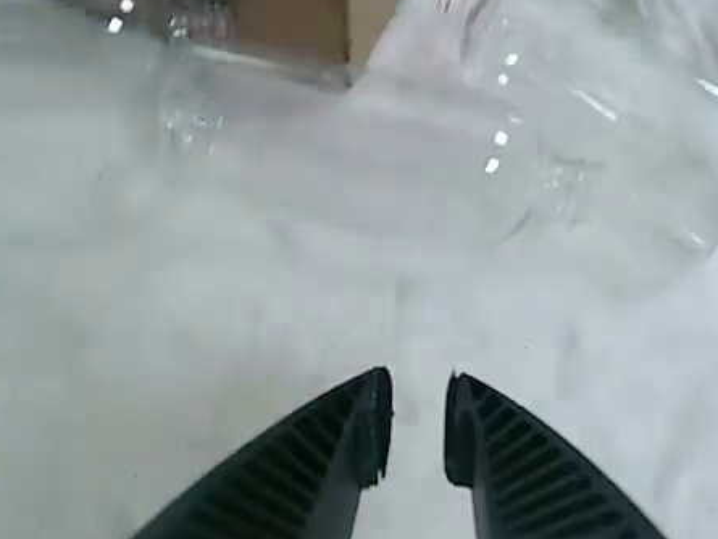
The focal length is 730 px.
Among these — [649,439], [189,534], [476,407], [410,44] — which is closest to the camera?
[189,534]

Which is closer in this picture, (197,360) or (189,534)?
(189,534)

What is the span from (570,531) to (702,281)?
0.471ft

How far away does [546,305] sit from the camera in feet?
0.666

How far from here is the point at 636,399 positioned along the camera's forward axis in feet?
0.620

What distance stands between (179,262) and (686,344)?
5.68 inches

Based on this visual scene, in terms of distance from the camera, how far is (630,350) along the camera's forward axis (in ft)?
0.645

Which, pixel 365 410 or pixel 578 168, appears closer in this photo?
pixel 365 410

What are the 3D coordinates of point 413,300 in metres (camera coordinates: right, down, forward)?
(0.015, 0.009, 0.204)

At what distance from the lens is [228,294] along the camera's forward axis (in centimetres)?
20.5

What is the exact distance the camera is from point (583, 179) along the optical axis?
22.6 cm

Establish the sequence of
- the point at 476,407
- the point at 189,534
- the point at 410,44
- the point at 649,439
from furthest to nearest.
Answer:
the point at 410,44 → the point at 649,439 → the point at 476,407 → the point at 189,534

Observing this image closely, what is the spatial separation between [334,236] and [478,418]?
0.102 meters

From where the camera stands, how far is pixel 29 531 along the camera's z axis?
0.174 meters

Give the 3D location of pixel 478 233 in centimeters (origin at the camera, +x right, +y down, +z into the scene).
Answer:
(3.6, -1.1, 21.5)

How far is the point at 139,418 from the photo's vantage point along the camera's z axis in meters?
0.187

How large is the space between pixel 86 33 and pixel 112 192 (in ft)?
0.221

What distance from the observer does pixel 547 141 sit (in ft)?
0.767

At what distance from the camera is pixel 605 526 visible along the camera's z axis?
3.55 inches

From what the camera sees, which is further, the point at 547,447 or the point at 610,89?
the point at 610,89

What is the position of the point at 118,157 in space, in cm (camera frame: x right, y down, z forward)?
(-7.2, -3.4, 23.0)

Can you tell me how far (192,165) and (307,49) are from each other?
5.1 centimetres

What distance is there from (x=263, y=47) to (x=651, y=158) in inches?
5.14
